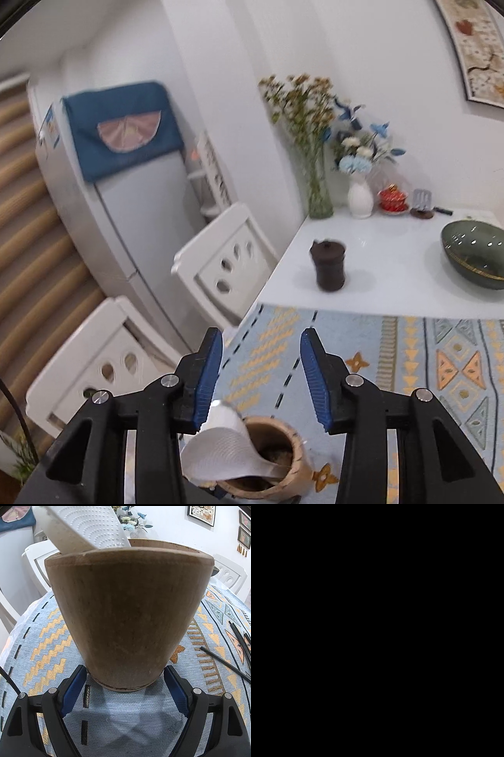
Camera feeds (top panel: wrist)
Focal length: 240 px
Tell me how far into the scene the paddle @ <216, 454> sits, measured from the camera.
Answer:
15.8 cm.
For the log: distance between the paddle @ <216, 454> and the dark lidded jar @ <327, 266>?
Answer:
41.3 cm.
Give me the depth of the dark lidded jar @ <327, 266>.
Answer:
48.8 cm.
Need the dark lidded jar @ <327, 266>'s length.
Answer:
11.9 cm.
